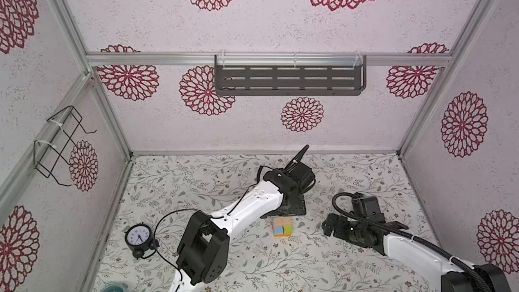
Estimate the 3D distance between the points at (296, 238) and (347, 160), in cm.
44.0
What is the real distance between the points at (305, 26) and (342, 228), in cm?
61.8
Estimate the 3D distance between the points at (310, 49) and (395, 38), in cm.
26.8
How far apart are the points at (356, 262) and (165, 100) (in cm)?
87.9
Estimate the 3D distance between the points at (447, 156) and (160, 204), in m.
1.04
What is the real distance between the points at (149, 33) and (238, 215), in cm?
67.4
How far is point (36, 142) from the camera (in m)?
0.74
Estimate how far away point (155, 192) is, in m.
1.11
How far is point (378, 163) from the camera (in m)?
1.21
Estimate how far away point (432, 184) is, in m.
1.10
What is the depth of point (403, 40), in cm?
92.5
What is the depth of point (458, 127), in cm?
96.5
